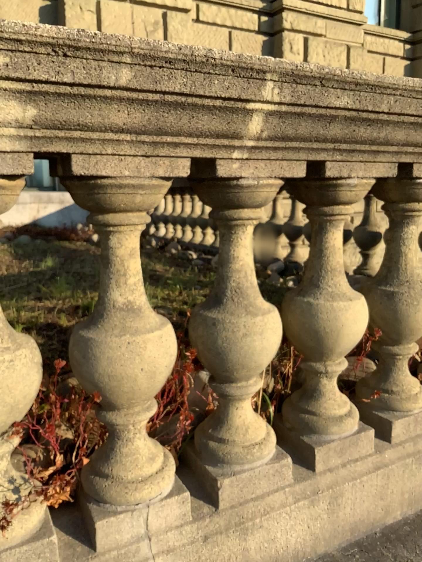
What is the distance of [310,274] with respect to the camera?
112 cm

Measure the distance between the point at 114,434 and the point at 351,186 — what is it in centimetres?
72

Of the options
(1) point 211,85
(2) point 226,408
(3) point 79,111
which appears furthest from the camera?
(2) point 226,408

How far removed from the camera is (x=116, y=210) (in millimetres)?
810

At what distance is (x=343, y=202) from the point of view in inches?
41.3

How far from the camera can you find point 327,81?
818 mm

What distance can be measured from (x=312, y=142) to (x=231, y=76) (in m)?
0.25

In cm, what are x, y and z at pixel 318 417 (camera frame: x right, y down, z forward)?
(26, 34, 113)

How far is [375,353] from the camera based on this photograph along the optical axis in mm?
1291

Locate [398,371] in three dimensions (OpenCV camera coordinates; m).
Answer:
(0.51, 0.26, 1.27)

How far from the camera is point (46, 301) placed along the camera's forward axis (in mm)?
2109

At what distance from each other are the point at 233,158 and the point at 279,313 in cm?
46

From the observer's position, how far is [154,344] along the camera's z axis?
33.5 inches

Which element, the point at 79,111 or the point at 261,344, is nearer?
the point at 79,111

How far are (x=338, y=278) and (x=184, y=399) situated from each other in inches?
17.8

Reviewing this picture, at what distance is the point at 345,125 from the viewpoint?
2.99 feet

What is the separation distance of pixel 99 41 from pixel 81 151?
0.17 metres

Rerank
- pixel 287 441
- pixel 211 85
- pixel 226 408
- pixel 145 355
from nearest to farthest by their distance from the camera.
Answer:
pixel 211 85 < pixel 145 355 < pixel 226 408 < pixel 287 441

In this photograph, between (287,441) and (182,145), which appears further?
(287,441)

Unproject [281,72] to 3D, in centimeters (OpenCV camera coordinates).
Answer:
(12, -33, 77)

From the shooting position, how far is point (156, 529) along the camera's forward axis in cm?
91

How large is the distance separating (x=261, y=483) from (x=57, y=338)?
102cm

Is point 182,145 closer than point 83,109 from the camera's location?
No
